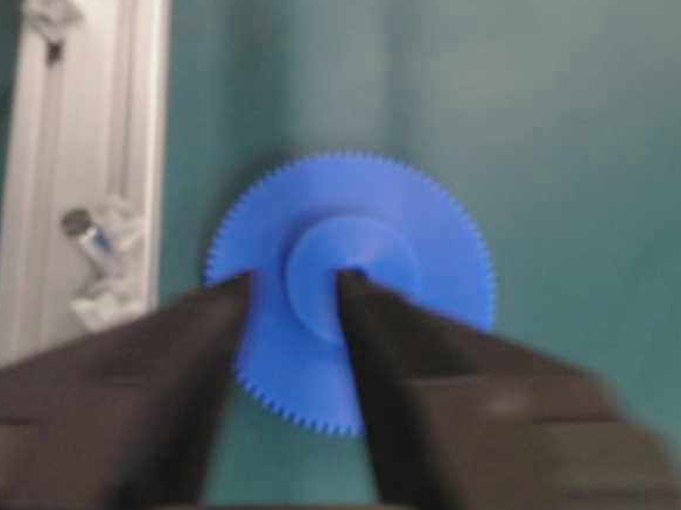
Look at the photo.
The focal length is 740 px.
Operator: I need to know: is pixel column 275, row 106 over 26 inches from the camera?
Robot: No.
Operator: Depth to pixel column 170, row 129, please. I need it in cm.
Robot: 34.0 centimetres.
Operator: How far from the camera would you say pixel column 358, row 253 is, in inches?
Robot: 11.8 inches.
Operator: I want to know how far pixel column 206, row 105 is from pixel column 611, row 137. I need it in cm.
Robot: 19.1 centimetres.
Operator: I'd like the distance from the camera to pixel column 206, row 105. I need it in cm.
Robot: 34.5 centimetres.
